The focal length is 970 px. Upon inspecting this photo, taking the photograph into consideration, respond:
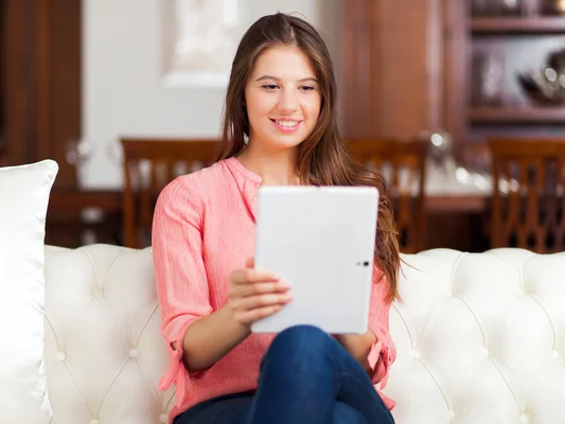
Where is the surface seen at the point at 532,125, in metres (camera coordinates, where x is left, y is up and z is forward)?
(-1.31, 0.45, 5.07)

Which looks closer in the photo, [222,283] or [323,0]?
[222,283]

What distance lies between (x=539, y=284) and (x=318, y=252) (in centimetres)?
74

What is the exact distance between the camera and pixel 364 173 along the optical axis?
180 centimetres

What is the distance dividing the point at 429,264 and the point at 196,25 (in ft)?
10.6

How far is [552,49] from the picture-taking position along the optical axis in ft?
16.5

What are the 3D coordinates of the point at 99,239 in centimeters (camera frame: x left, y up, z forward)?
(65, -10, 346)

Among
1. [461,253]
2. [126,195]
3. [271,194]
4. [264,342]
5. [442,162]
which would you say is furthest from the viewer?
[442,162]

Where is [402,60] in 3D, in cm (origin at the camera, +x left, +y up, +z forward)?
(-58, 73, 470)

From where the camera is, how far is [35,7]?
5.35 meters

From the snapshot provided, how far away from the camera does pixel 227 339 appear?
1.45 meters

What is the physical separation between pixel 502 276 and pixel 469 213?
64.5 inches

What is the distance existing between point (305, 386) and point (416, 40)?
3593 millimetres

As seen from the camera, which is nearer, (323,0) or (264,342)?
(264,342)

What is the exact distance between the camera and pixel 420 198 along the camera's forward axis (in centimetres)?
309

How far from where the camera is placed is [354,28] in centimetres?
473

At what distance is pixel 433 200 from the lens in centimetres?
324

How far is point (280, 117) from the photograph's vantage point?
1.65 m

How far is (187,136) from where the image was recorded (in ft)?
16.0

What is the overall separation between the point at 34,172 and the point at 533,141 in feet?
5.83

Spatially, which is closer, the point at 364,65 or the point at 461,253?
the point at 461,253

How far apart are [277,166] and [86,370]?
20.6 inches

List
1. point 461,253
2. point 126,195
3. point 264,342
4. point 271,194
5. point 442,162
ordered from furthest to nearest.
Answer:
point 442,162 > point 126,195 > point 461,253 > point 264,342 > point 271,194
